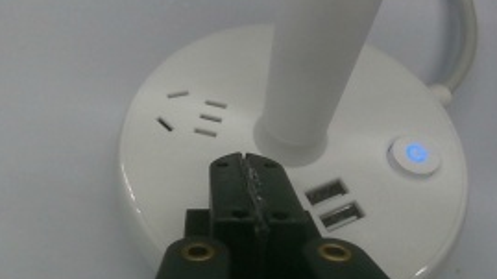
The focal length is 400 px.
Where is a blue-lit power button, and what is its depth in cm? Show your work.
Position in the image: (414, 156)
Opposite edges: (388, 157), (440, 157)
Size in pixels = 440 - 388 = 52 px
Physical size ~ 1.7 cm
Distance from the camera = focal length * physical size / size in pixels = 400 * 1.7 / 52 = 13.1 cm
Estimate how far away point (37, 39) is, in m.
0.203
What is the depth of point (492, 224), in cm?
15.3
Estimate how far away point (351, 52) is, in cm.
8.2
